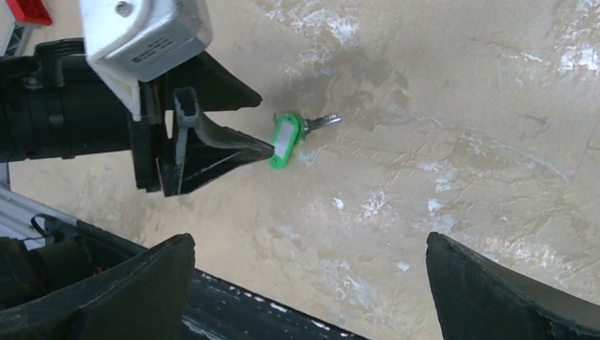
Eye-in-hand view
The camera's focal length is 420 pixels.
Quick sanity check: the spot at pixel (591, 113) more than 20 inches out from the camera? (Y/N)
N
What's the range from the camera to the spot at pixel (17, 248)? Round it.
Approx. 46 centimetres
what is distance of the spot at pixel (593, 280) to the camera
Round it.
Approx. 24 centimetres
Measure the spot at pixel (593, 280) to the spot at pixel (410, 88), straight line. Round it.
Approx. 17 centimetres
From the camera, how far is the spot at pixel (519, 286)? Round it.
Approx. 9 centimetres
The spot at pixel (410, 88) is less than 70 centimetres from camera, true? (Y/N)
Y
